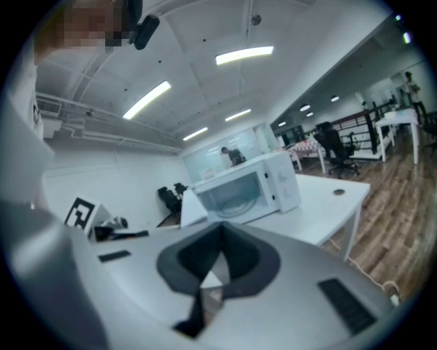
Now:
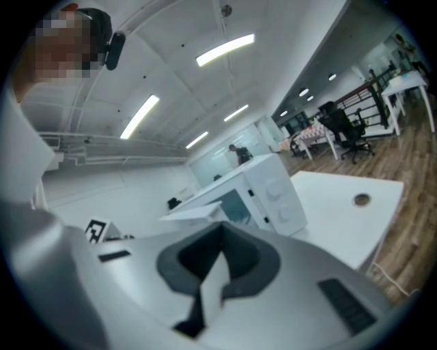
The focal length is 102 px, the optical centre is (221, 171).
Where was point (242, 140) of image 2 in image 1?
[238, 142]
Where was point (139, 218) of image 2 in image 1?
[127, 202]
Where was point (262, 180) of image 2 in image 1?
[277, 166]
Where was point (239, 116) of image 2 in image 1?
[240, 119]
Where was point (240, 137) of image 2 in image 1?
[236, 138]
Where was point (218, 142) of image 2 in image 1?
[214, 140]
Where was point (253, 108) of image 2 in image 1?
[255, 113]
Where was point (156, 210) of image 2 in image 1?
[146, 196]
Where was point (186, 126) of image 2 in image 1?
[187, 118]
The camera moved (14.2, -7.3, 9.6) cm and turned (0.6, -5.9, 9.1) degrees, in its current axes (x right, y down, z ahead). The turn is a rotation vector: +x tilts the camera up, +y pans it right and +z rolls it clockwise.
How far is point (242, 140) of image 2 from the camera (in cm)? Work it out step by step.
Same point in image 1: (238, 142)
Lens distortion: small
Without the rotation = (238, 142) rotated by (-0.6, 5.9, -9.1) degrees = (244, 139)
Parallax in x = 244 - 242 = 2 px, too small to triangulate
Depth by eye: about 516.1 cm
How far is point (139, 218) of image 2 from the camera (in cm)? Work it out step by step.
Same point in image 1: (127, 202)
Lens distortion: too large to triangulate
Depth by eye: about 229.6 cm
